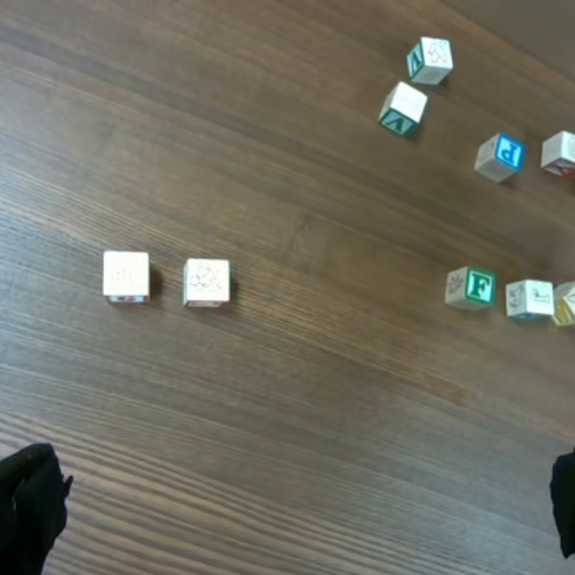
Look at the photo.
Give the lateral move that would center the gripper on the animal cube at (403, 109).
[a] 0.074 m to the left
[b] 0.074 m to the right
b
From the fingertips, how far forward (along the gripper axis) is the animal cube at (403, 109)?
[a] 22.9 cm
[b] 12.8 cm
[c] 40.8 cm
c
